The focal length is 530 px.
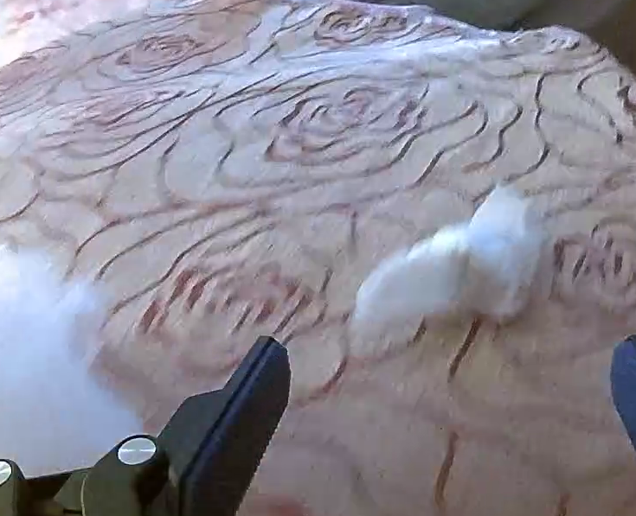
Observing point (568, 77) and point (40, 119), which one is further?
point (40, 119)

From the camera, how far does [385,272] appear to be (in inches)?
6.66

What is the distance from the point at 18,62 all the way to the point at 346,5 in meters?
0.290

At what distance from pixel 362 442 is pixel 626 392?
87 millimetres

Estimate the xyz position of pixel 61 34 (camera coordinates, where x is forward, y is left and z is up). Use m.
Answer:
(0.732, 0.431, 0.334)

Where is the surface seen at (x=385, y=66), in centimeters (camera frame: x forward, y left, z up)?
(29.5, -3.7, 11.1)

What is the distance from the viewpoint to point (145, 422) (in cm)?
17.2

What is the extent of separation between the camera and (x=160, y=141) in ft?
0.878

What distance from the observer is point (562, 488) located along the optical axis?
0.141 meters

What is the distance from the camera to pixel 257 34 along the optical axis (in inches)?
14.66

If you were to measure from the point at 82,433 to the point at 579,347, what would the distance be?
179 millimetres

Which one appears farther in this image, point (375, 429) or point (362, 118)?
point (362, 118)

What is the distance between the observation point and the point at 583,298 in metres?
0.183

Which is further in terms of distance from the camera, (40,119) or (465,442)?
(40,119)

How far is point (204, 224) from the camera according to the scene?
0.745 feet

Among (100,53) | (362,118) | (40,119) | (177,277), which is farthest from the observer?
(100,53)

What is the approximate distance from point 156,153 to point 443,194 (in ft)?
0.475

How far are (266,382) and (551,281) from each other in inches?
5.10

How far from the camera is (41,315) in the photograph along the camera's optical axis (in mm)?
204

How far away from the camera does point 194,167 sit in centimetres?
25.2

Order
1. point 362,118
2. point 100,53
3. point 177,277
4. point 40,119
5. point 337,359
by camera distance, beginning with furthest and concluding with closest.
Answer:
point 100,53 > point 40,119 > point 362,118 > point 177,277 > point 337,359

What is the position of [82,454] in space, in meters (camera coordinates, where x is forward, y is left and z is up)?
(0.166, 0.085, -0.068)

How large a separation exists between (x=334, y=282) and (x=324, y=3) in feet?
0.928
